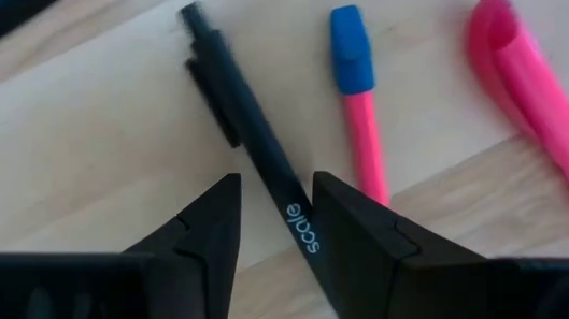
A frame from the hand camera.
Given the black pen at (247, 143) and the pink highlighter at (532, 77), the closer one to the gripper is the black pen.
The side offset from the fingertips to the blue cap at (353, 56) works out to 2.1 centimeters right.
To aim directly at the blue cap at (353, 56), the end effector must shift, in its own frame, up.
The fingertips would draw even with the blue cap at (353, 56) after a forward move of 0.7 centimeters.
